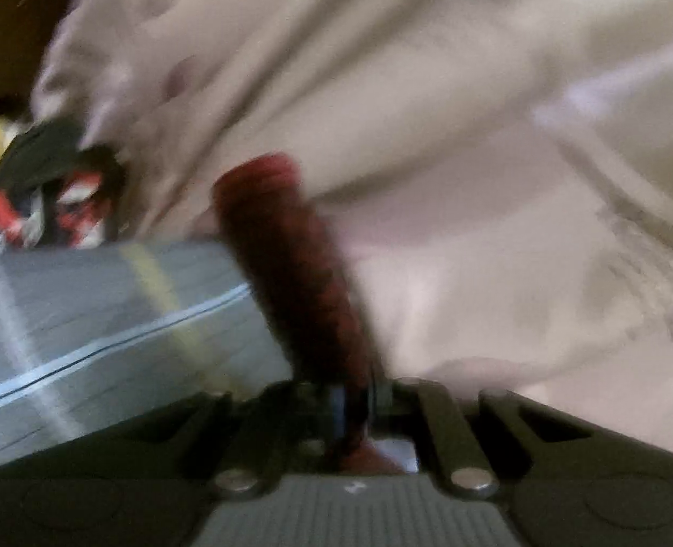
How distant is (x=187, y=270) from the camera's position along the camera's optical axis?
0.261m

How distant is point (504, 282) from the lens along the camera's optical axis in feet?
0.995

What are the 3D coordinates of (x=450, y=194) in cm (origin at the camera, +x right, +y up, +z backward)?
(11.2, 7.7, -37.5)

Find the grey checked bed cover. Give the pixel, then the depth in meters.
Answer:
[64, 327], 0.157 meters

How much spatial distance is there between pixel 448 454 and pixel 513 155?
0.375m

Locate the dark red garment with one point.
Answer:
(295, 284)

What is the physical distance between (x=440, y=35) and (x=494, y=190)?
16.4cm

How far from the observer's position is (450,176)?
38.0 cm

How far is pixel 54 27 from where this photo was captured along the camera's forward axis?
0.434m

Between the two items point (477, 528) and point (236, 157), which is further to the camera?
point (236, 157)

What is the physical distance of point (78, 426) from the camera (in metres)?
0.133

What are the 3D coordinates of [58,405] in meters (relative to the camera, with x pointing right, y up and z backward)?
(-0.117, -0.056, -0.131)

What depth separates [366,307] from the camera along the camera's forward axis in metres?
0.316

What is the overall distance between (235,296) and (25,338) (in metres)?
0.163

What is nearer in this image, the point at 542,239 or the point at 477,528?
the point at 477,528

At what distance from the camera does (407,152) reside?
32.8 centimetres

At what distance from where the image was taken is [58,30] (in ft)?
1.446

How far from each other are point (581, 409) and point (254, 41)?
0.573 metres

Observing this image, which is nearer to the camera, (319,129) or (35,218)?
(319,129)
